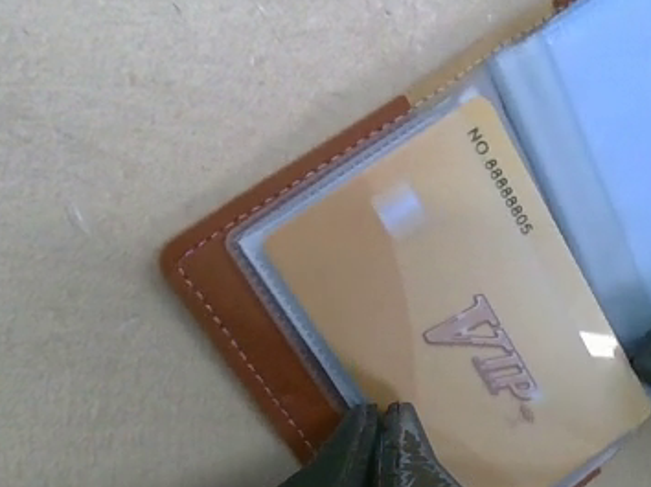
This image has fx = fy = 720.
> Trimming one side off the image so that the golden tan credit card at pixel (433,271) stays in, which side goes, the left or right?
left
> Suppose another picture is butted against this photo's left edge. Is the golden tan credit card at pixel (433,271) nearer that shared border than the opposite edge?
no
> Right or left: which direction should I push the brown card holder at pixel (212,283) to widen its gap from the photo's centre line?
left
